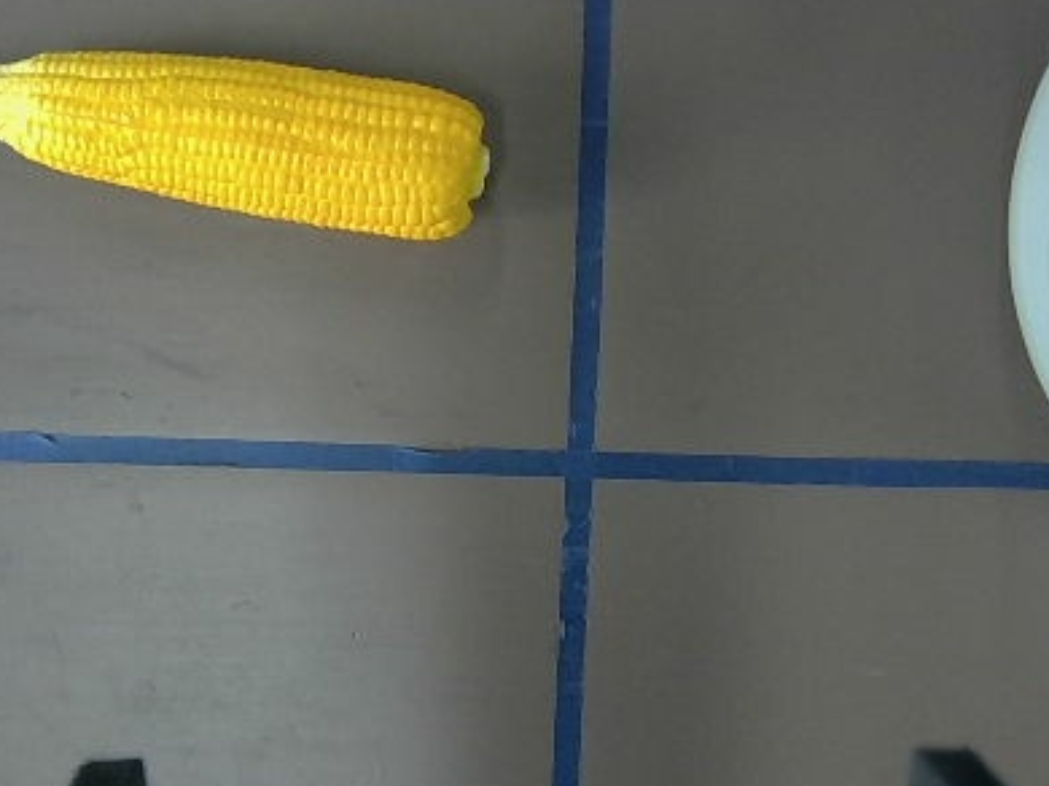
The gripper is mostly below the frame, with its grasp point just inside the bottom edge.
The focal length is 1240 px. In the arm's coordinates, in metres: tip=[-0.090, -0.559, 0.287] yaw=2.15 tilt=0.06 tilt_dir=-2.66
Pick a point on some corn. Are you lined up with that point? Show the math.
Corn: at (326, 149)
Spot straight below the gripper: (453, 460)
Error right in the picture ≈ -0.041 m
Error up in the picture ≈ 0.106 m
Picture right, in the arm's axes = (cos(yaw), sin(yaw)) = (cos(2.15), sin(2.15)) = (-0.547, 0.837)
Picture up, in the arm's axes = (-sin(yaw), cos(yaw)) = (-0.837, -0.547)
Move = error right * picture right + error up * picture up = -0.041 * (-0.547, 0.837) + 0.106 * (-0.837, -0.547) = (-0.066, -0.092) m
Goal = tip + move = (-0.090, -0.559) + (-0.066, -0.092) = (-0.156, -0.651) m
Length of the move = sqrt((-0.066)^2 + (-0.092)^2) = 0.113 m
Lined up (within 0.02 m)? 0.113 >= 0.02, so no
